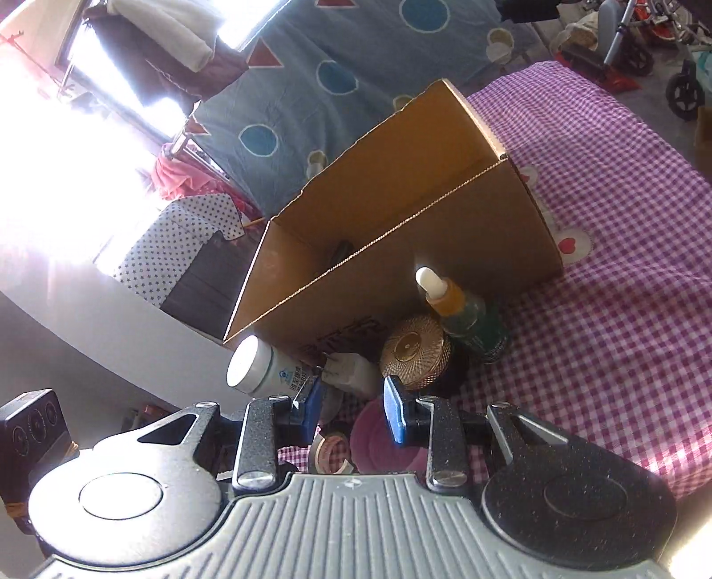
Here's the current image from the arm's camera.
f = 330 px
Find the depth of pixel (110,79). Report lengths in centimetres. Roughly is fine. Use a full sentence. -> The distance between the lens and pixel (110,79) is 139 centimetres.
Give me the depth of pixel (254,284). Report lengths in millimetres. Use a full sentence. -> In camera coordinates, pixel (254,284) has a depth of 359 millimetres.
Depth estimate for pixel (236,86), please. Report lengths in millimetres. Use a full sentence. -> The distance between the lens and pixel (236,86) is 1269 millimetres.
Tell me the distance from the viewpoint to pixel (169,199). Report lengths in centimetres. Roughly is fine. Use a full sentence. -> The distance between the lens and pixel (169,199) is 166 centimetres.
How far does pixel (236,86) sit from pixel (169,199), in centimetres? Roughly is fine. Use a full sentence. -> In the real scene, pixel (169,199) and pixel (236,86) are separated by 78 centimetres, point to point.
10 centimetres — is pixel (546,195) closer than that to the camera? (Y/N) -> N
